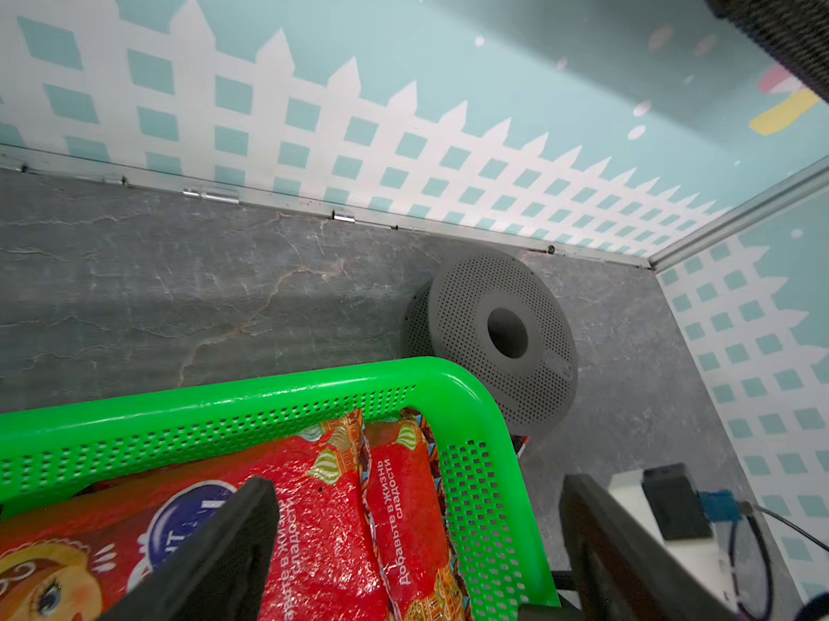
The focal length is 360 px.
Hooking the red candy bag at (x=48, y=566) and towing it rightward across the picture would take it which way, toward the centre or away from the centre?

toward the centre

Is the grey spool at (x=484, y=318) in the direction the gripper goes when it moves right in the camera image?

yes

